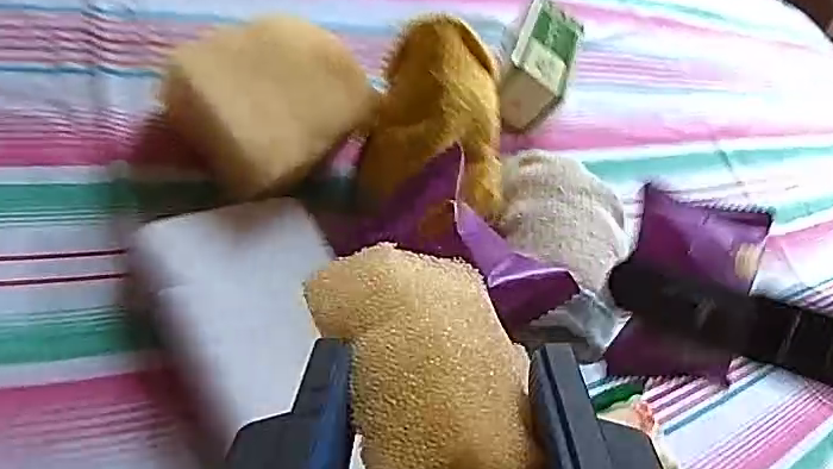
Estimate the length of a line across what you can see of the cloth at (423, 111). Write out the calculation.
True span: about 4.3 cm
Edge pixels: (378, 104), (498, 123)
Apparent span = sqrt((498 - 378)^2 + (123 - 104)^2) = 121 px
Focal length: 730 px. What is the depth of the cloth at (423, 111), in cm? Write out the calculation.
Depth = focal length * true span / apparent span = 730 * 4.3 / 121 = 25.9 cm
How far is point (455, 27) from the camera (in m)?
0.256
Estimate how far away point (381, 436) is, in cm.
11.0
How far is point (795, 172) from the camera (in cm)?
50.1
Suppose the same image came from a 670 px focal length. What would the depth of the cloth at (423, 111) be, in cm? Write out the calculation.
Depth = focal length * true span / apparent span = 670 * 4.3 / 121 = 23.8 cm
